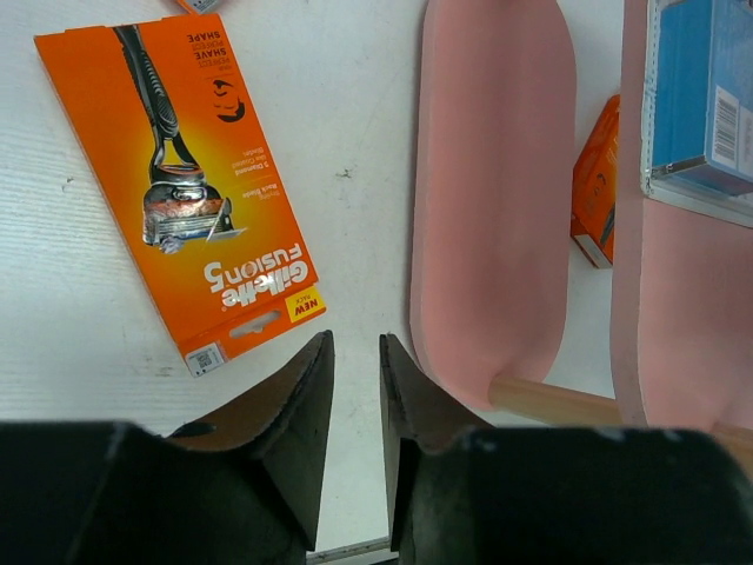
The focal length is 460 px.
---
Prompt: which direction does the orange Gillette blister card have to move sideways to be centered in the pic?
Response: right

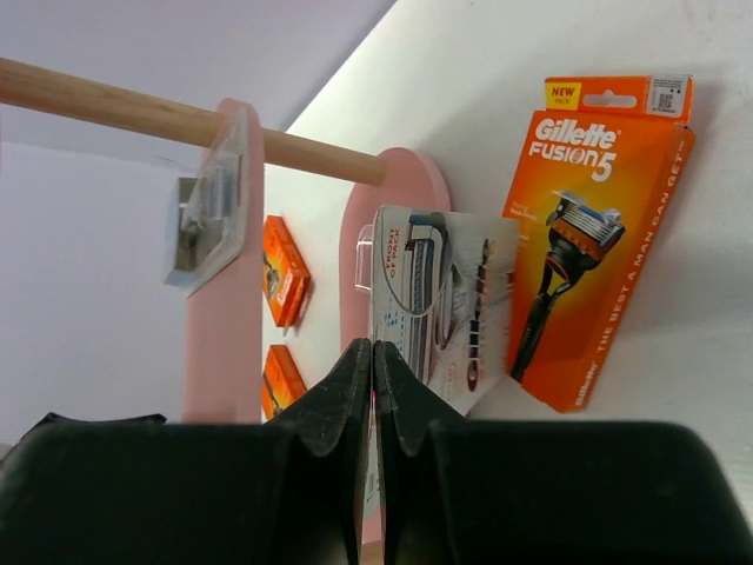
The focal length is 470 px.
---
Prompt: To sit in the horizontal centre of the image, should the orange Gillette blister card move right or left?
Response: left

